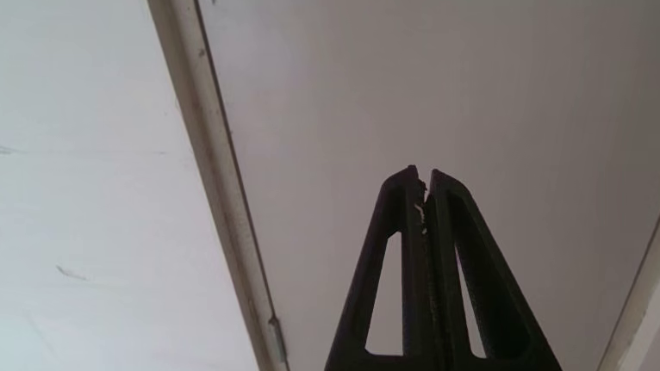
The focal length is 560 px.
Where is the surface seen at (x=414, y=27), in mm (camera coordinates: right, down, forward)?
(83, -151, 542)

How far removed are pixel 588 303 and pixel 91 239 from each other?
67.5 cm

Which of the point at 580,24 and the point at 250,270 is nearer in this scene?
the point at 580,24

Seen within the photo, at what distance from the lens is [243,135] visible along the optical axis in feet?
2.132

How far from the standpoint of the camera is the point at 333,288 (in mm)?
801

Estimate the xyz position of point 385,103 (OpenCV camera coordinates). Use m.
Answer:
(0.061, -0.086, 0.599)

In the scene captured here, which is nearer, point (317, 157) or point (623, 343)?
point (317, 157)

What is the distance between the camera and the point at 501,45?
21.32 inches

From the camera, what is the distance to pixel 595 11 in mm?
509

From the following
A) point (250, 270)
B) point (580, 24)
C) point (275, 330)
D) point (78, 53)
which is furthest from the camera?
point (275, 330)

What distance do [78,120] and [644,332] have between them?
77.8 centimetres

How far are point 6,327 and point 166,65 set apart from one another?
0.600m

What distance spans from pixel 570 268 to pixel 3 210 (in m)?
0.730

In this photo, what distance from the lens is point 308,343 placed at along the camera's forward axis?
89.4 cm

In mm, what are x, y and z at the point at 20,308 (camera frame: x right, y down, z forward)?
(-462, 186, 878)

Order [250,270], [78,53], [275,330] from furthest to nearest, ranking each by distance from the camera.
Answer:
[275,330] > [250,270] > [78,53]

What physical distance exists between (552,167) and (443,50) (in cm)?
19.2

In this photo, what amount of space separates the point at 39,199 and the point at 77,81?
7.75 inches

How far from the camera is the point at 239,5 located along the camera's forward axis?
553mm

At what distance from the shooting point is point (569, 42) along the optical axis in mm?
531

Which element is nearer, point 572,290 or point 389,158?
point 389,158

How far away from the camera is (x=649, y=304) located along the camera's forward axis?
0.737 m

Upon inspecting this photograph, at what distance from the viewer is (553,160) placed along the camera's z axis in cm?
61.7
